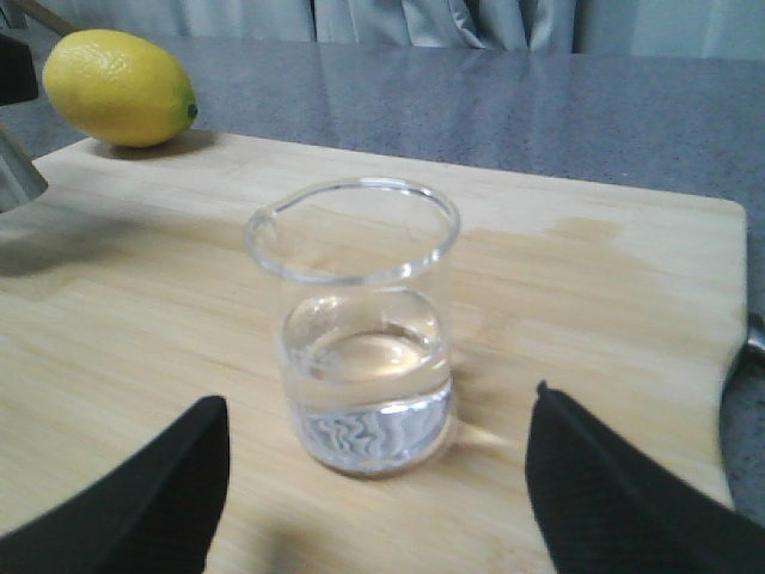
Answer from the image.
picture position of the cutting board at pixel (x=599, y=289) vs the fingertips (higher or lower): Higher.
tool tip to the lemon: 279 millimetres.
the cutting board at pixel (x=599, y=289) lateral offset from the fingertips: Right by 75 millimetres.
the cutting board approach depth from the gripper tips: 92 millimetres.
